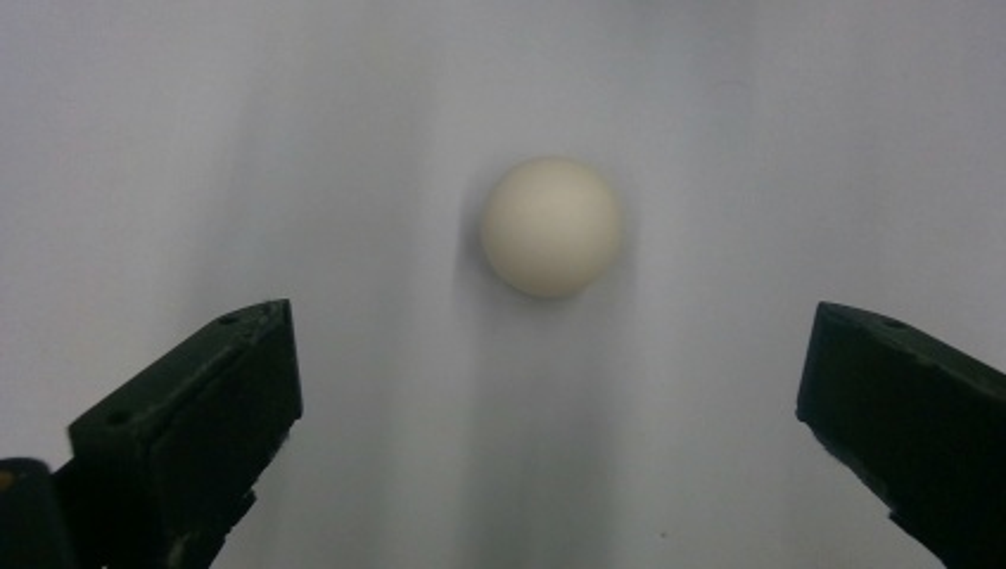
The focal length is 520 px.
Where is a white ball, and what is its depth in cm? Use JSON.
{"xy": [554, 209], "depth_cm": 13.5}
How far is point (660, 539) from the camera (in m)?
0.16
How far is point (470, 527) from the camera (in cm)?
16.0
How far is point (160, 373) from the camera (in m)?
0.07
